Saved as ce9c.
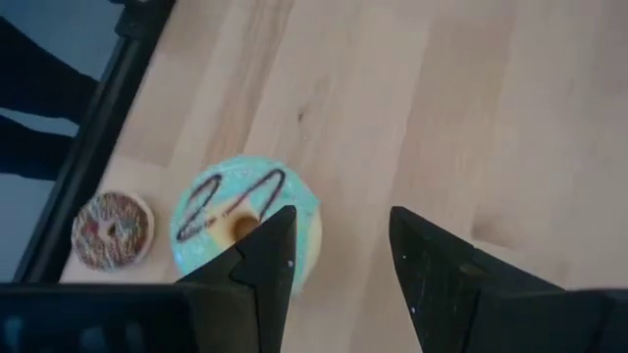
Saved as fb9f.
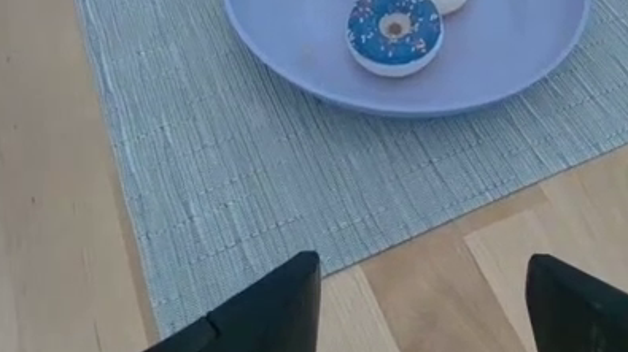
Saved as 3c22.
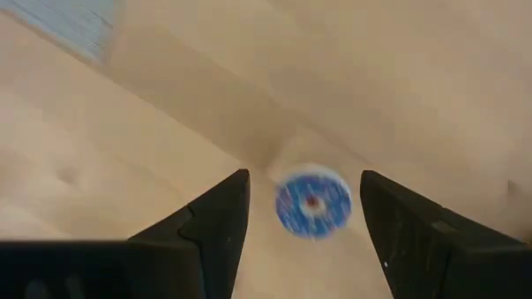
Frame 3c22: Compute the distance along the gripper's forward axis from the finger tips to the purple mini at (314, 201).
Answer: Looking down the gripper's axis, the fingertips are behind the purple mini at (314, 201) by 5 centimetres.
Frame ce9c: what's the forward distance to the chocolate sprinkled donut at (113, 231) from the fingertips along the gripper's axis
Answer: Looking down the gripper's axis, the fingertips are behind the chocolate sprinkled donut at (113, 231) by 7 centimetres.
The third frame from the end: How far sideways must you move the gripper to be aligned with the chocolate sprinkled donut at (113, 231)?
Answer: To line the gripper up with the chocolate sprinkled donut at (113, 231), it needs to move 13 centimetres left.
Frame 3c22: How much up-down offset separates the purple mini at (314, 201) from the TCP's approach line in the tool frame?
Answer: Seen from the wrist camera, the purple mini at (314, 201) sits off the gripper axis vertically, at 4 centimetres down.
